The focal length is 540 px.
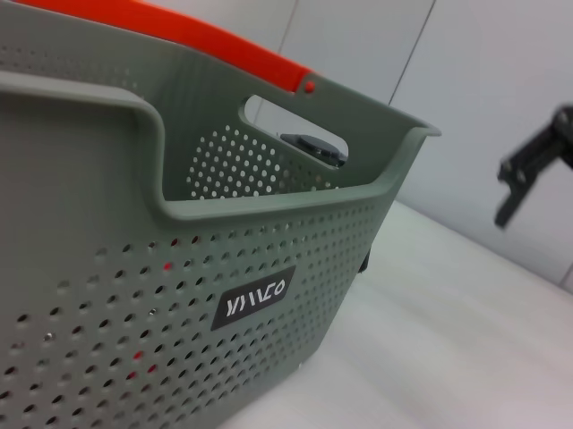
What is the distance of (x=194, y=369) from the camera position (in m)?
0.249

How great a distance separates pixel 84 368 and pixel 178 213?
0.068m

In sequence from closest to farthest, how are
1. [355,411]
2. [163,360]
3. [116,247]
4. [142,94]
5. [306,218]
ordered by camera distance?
[116,247] < [163,360] < [306,218] < [355,411] < [142,94]

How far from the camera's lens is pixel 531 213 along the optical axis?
85.0 cm

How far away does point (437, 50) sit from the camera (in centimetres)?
89.1

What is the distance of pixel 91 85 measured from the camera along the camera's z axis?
13.7cm

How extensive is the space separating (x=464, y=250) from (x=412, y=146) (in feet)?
1.804

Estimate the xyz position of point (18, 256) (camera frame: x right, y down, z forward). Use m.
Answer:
(-0.071, 0.010, 0.150)

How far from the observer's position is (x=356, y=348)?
1.483ft

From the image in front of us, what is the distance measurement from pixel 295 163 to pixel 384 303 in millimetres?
189

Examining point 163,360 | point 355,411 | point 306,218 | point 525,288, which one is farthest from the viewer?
point 525,288

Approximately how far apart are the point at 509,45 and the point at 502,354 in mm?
506

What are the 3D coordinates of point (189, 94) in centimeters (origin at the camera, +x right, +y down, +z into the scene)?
(-8.0, -10.9, 47.9)

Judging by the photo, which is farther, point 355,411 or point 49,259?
point 355,411

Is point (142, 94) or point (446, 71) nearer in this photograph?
point (142, 94)

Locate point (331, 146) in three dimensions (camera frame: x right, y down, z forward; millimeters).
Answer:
(52, -74, 559)

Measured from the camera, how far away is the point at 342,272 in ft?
1.157

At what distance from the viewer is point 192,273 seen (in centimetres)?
21.2

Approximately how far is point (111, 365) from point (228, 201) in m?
0.075

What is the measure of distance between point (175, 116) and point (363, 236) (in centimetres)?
22.3

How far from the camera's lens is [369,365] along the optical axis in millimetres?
433

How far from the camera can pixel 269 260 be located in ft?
0.830

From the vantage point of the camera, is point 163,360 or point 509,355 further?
point 509,355
